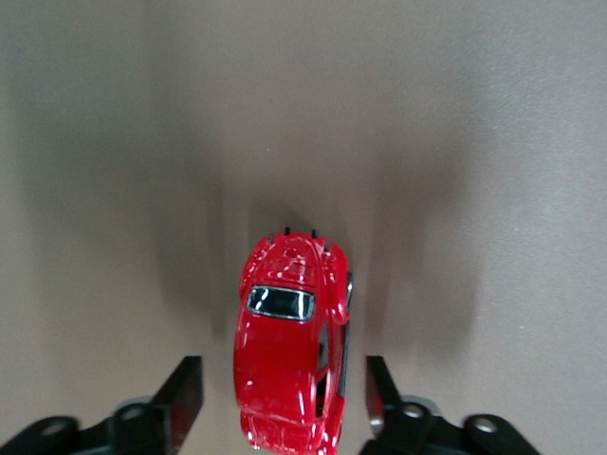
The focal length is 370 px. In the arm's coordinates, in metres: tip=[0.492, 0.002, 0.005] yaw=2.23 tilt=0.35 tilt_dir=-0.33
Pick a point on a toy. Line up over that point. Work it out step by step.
Toy: pixel (285, 360)
Going straight down, the gripper lands at: (283, 370)
Error right in the image ≈ 0.012 m
Error up in the image ≈ 0.026 m
Image right, in the arm's axes = (cos(yaw), sin(yaw)) = (cos(2.23), sin(2.23)) = (-0.612, 0.790)
Image up, in the arm's axes = (-sin(yaw), cos(yaw)) = (-0.790, -0.612)
Move = error right × image right + error up × image up = 0.012 × (-0.612, 0.790) + 0.026 × (-0.790, -0.612) = (-0.028, -0.006) m
New position = tip + move = (0.492, 0.002) + (-0.028, -0.006) = (0.464, -0.004) m
Length of the move = √((-0.028)² + (-0.006)²) = 0.029 m
Lined up to begin with (within 0.02 m)? 0.029 ≥ 0.02, so no
